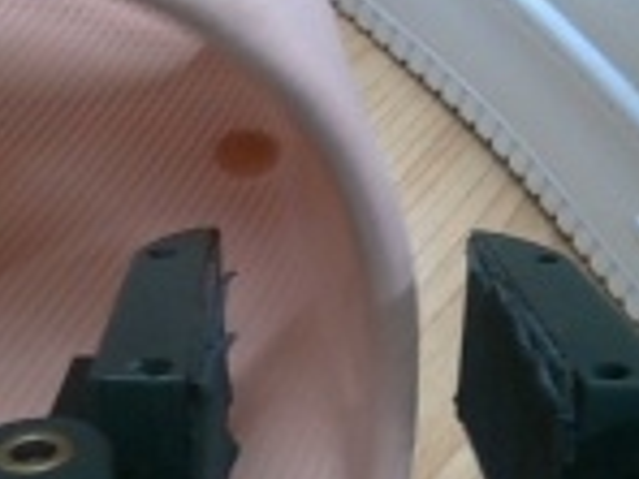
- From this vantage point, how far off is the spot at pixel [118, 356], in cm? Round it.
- 8 cm.
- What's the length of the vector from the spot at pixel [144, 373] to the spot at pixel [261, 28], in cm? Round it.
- 3 cm.
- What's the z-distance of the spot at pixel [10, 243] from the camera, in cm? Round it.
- 15 cm.
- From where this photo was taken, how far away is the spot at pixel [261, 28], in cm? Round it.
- 8 cm.
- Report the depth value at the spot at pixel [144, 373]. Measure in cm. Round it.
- 8 cm.
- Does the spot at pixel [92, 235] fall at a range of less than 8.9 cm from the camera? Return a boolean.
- False
